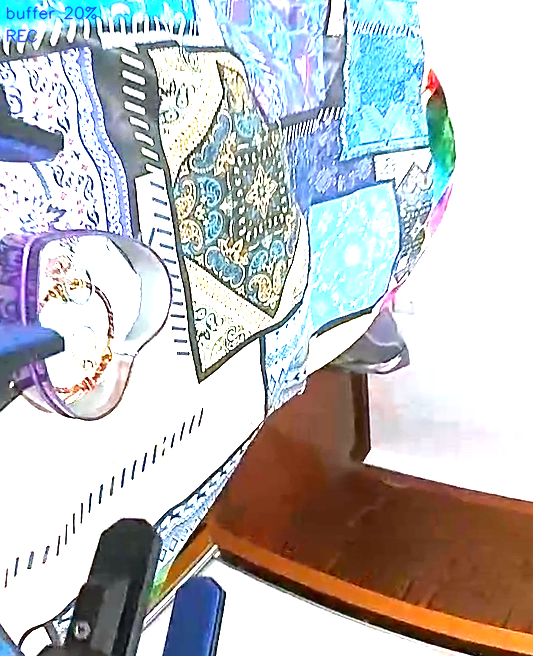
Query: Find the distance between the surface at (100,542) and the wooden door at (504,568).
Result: 200.4 cm.
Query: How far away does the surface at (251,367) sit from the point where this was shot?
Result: 43.8 cm.
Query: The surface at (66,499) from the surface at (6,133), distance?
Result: 25.0 cm.
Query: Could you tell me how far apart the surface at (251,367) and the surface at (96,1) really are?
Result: 30.9 cm.
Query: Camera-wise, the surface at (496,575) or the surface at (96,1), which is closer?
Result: The surface at (96,1).
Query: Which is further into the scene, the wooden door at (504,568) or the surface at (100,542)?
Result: The wooden door at (504,568).
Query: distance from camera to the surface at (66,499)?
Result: 27.9 cm.
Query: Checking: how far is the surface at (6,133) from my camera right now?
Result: 8.6 cm.
